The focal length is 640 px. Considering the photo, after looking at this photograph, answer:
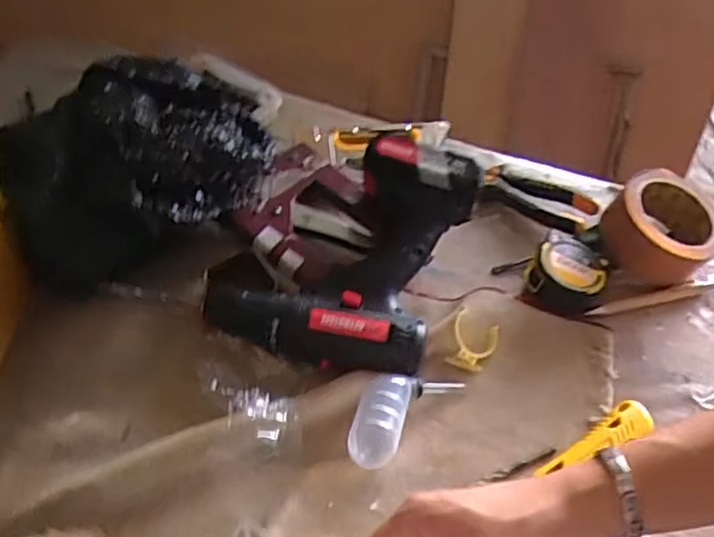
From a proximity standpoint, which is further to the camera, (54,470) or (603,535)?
(54,470)

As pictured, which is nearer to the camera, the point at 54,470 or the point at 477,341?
the point at 54,470

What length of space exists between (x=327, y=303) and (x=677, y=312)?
0.329 m

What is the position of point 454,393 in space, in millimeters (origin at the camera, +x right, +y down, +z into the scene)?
(80, 103, 526)

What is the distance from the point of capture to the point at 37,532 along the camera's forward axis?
0.430 m

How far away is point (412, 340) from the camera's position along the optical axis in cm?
50.7

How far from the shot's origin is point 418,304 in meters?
0.588

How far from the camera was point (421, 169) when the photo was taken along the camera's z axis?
56.0cm

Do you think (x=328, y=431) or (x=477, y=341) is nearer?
(x=328, y=431)

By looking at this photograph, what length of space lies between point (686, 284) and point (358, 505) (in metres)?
0.376

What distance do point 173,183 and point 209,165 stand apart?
3.5 centimetres

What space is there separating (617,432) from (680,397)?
0.083 meters

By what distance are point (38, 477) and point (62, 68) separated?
54.4cm

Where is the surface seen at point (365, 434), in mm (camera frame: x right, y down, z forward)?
(6, 120, 464)

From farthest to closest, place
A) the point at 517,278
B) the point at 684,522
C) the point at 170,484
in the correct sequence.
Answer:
the point at 517,278 → the point at 170,484 → the point at 684,522

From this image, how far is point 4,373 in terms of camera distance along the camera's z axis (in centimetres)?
52.1

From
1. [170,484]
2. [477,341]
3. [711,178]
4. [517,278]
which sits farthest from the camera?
[711,178]

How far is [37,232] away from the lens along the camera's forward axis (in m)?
0.575

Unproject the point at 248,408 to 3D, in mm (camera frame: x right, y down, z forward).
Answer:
(-78, 101, 463)

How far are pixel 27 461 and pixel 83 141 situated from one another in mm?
264

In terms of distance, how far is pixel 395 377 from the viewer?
498 millimetres

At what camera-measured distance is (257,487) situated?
45.2cm

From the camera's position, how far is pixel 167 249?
609 mm
